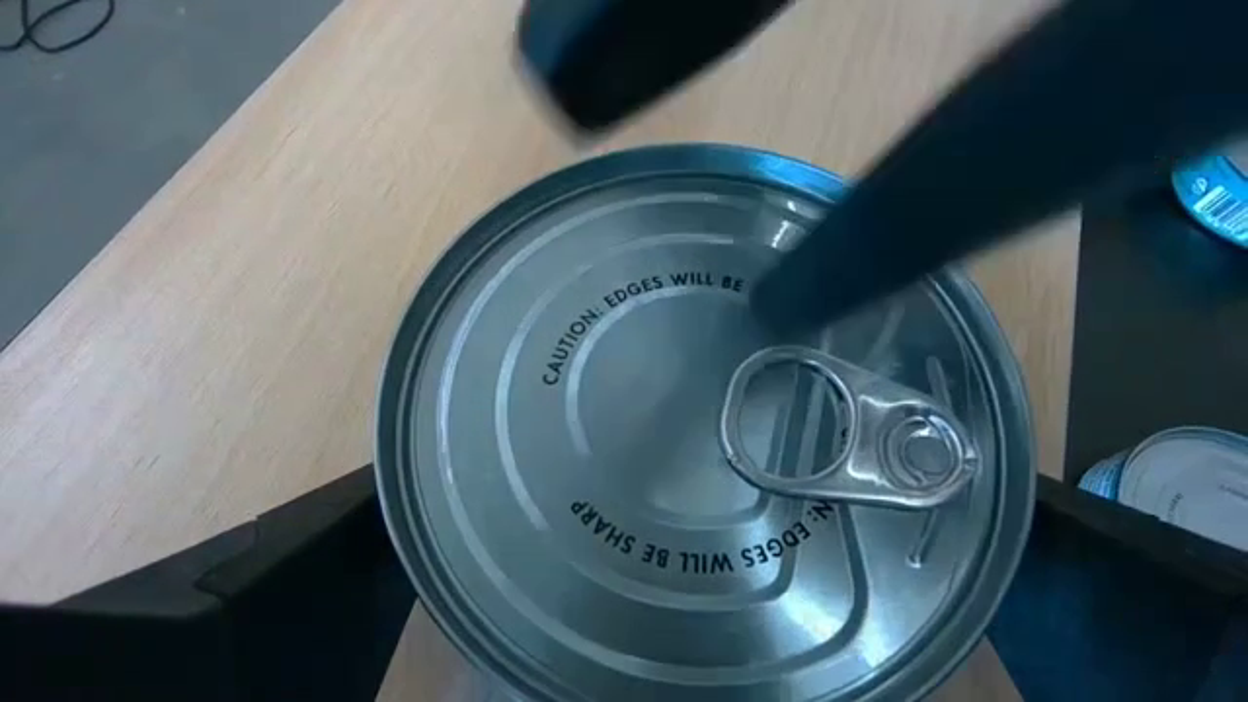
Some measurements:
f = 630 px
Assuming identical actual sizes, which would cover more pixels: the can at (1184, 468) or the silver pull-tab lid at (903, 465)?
the silver pull-tab lid

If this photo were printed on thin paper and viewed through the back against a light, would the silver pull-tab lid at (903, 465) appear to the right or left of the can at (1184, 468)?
right

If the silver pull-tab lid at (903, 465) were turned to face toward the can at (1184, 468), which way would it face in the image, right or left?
right

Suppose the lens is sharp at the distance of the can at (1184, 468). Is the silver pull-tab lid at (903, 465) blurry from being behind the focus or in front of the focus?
in front of the focus

